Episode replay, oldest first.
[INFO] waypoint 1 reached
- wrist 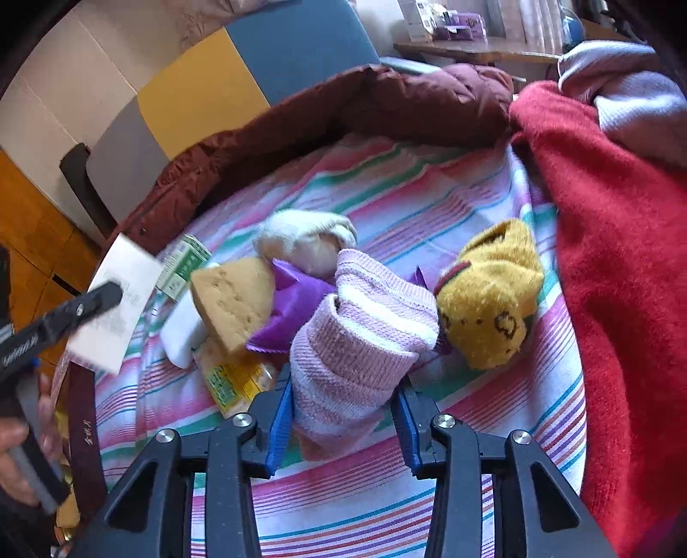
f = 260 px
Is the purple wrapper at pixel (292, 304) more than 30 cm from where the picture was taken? nope
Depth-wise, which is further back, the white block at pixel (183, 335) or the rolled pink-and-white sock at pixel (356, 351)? white block
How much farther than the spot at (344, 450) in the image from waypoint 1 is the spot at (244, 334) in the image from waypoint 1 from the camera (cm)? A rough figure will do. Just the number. 5
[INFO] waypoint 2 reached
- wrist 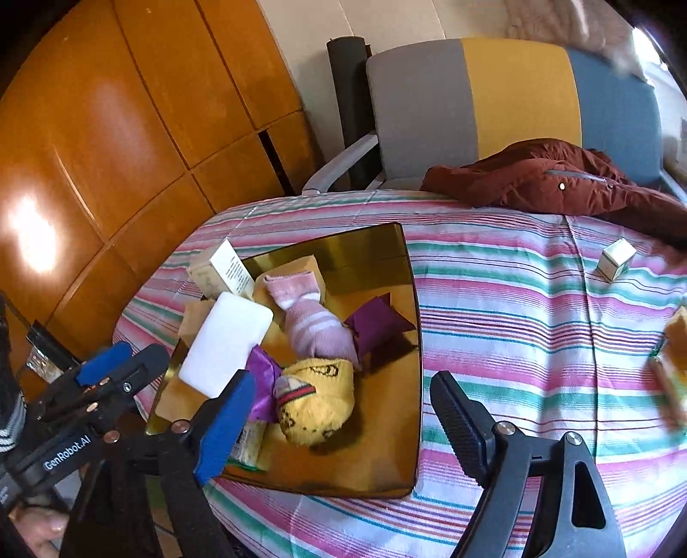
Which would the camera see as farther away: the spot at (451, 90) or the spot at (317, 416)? spot at (451, 90)
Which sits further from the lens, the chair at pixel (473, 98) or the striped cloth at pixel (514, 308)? chair
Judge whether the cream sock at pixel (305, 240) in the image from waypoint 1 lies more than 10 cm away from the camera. yep
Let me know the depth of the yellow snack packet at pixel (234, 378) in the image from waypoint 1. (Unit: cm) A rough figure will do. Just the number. 16
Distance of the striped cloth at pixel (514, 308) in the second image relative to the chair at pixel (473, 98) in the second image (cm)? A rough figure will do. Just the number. 79
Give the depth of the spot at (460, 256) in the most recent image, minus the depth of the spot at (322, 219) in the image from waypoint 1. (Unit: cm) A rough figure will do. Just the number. 11
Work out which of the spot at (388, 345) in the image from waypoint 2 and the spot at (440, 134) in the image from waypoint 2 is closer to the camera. spot at (388, 345) in the image from waypoint 2
